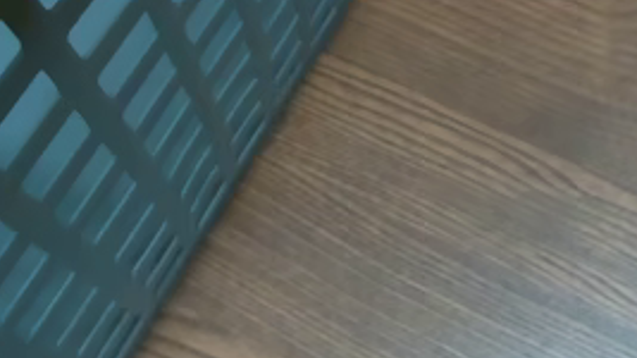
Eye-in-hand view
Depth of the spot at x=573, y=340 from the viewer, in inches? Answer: 14.6 inches.
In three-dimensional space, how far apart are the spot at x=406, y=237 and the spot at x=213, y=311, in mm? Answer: 105 millimetres.
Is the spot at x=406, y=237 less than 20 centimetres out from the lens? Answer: No.
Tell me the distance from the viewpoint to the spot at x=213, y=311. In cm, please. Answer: 40.3 centimetres.
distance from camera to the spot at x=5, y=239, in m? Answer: 0.256 metres.
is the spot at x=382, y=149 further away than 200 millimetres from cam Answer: Yes.
